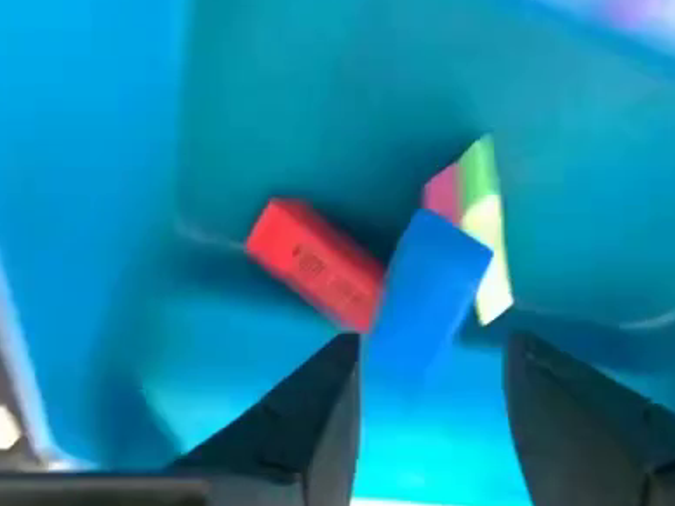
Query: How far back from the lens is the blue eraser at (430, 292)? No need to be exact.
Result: 12 centimetres
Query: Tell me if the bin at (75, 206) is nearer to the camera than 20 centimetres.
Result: yes
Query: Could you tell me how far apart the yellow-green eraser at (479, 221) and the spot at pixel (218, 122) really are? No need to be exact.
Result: 7 centimetres
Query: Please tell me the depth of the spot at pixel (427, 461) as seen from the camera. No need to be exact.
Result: 15 centimetres
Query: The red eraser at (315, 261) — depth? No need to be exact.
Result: 15 centimetres
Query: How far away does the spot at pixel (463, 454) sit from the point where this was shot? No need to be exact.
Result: 15 centimetres
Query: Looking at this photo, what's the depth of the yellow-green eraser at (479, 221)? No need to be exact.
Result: 13 centimetres
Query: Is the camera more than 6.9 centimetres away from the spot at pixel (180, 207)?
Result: yes
